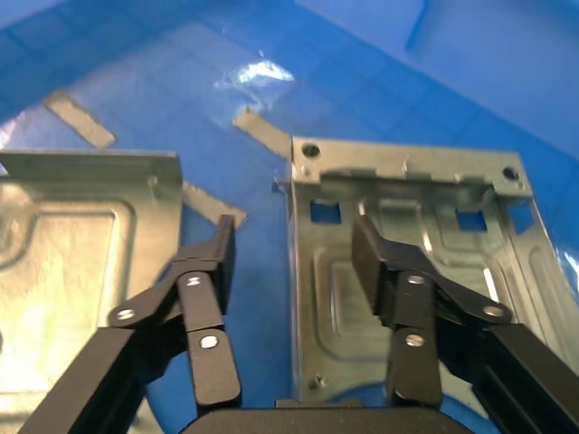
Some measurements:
### Estimate how far from the lens the spot at (19, 412) is. Roughly is fine. Say it as you would aloud.
fourteen centimetres

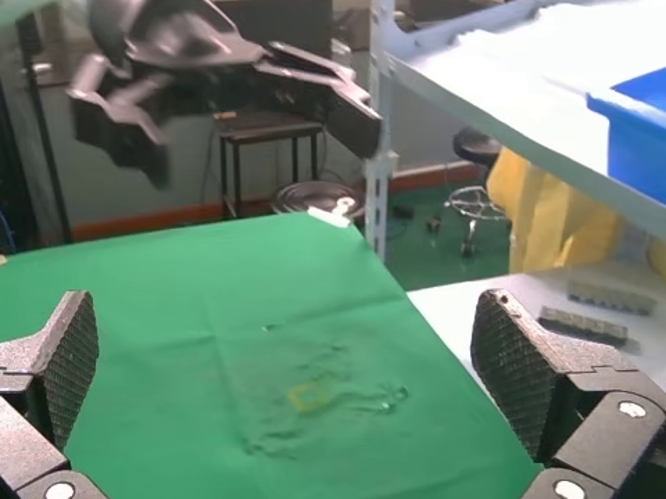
### Estimate how far from the lens the spot at (206, 212) is. Roughly is fine. Say it as you would aloud.
two hundred sixty-two centimetres

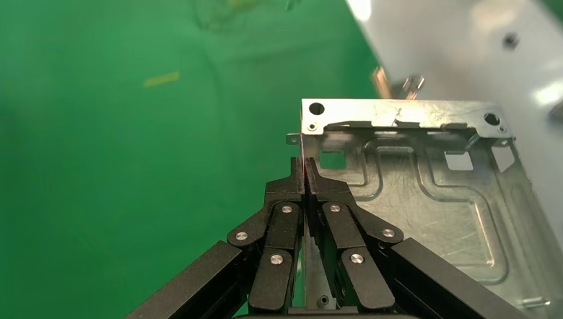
### Estimate how far from the lens the spot at (155, 214) is. Roughly is fine. Say it as you would aloud.
thirty-seven centimetres

